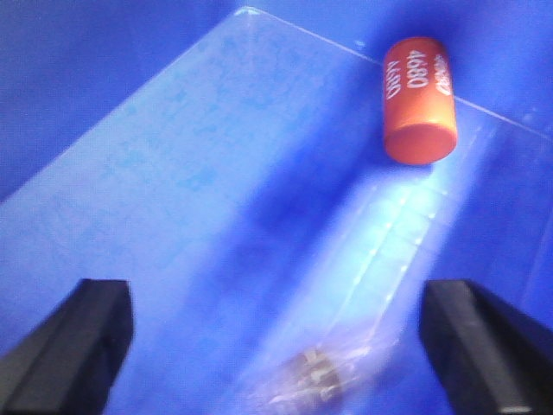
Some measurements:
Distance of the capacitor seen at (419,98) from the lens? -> Its depth is about 30.0 cm.
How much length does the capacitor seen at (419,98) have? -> Maybe 9.0 cm.
